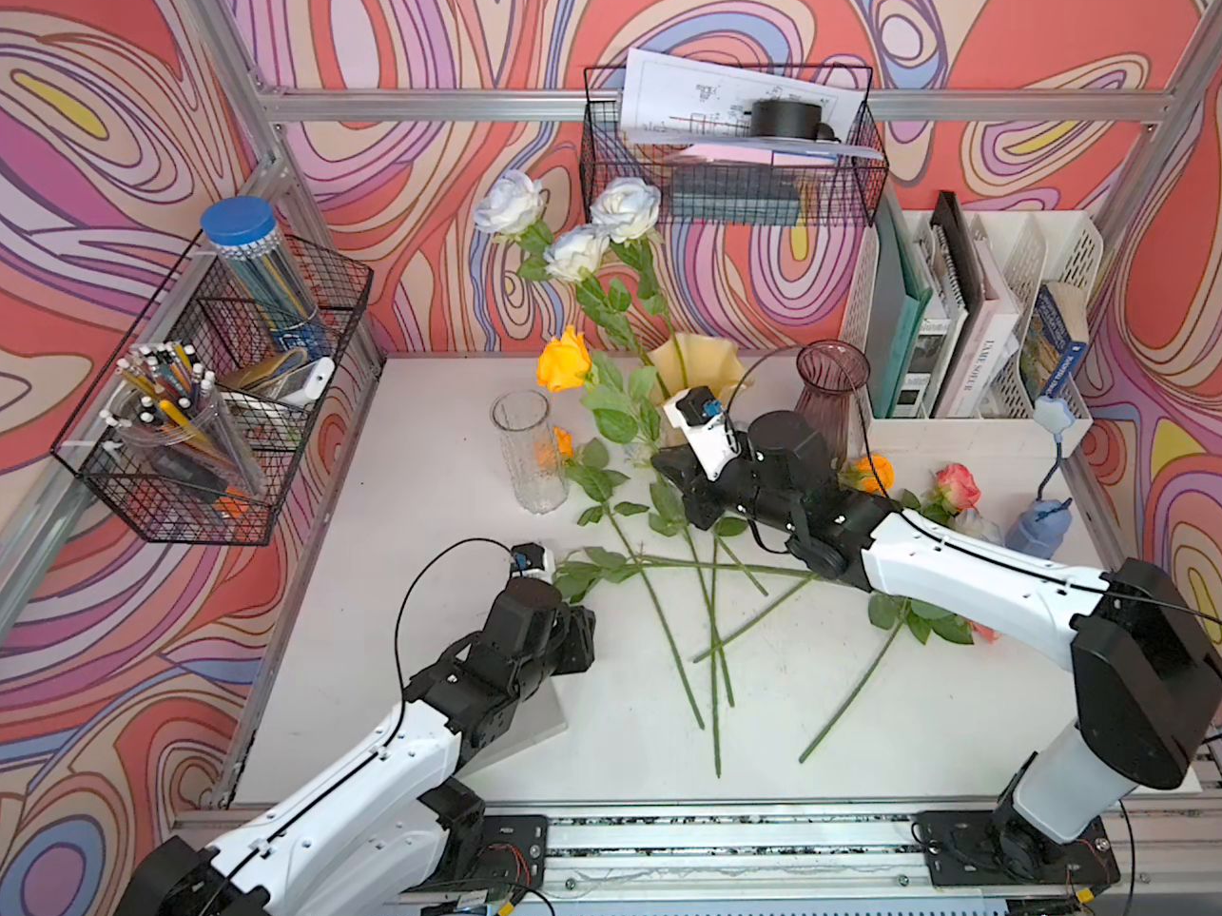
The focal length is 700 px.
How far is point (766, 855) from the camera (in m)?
0.760
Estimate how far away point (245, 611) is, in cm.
91.3
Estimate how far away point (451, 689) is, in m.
0.607
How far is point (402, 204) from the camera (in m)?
1.044
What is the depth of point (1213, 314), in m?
0.856
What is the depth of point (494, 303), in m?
1.188
